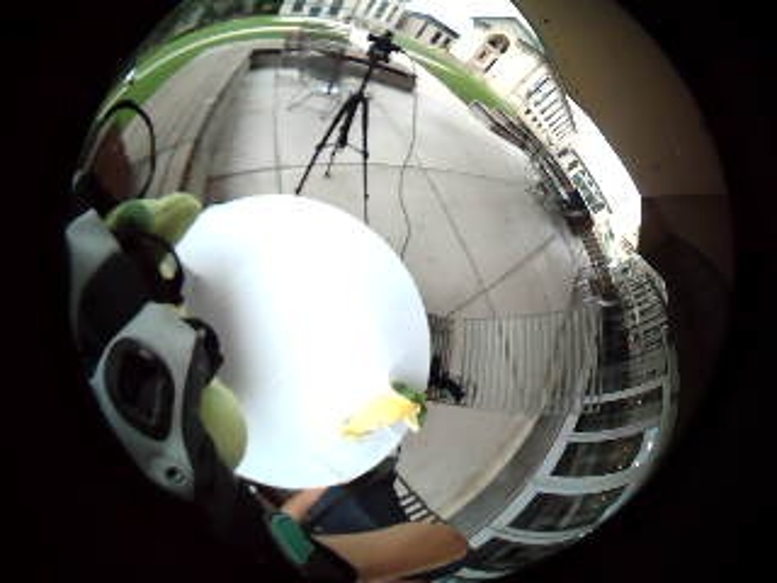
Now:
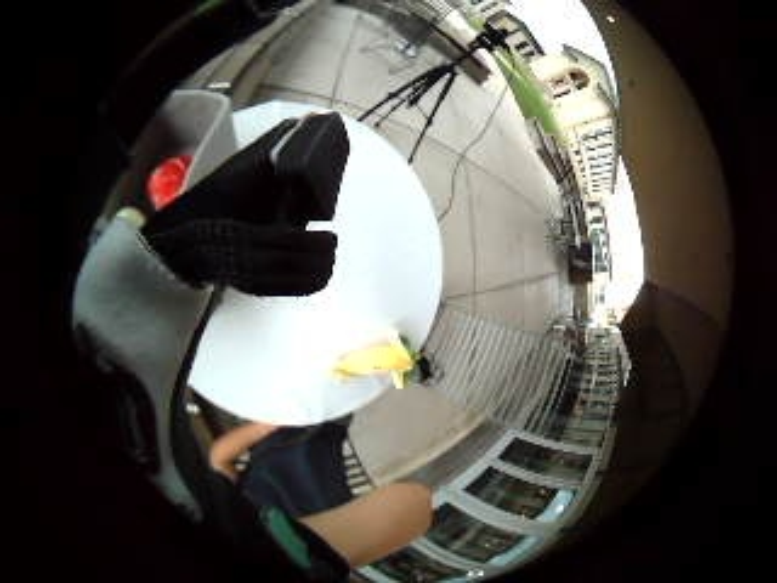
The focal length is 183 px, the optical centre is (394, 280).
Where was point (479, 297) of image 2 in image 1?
[491, 292]
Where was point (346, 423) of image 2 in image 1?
[391, 466]
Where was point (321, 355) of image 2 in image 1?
[328, 421]
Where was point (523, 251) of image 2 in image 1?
[516, 229]
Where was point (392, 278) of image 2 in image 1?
[370, 329]
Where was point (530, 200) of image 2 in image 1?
[502, 178]
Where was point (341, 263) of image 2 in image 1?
[315, 335]
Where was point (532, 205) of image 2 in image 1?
[507, 181]
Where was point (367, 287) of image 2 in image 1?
[349, 347]
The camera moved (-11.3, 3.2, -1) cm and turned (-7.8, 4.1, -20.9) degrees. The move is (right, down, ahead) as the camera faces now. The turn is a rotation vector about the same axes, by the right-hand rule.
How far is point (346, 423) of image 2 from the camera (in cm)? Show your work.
Match in image 1: (391, 466)
Lens distortion: too large to triangulate
Estimated depth ≈ 55.8 cm
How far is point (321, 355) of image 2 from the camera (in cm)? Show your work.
Match in image 1: (328, 421)
Lens distortion: too large to triangulate
Estimated depth ≈ 36.9 cm
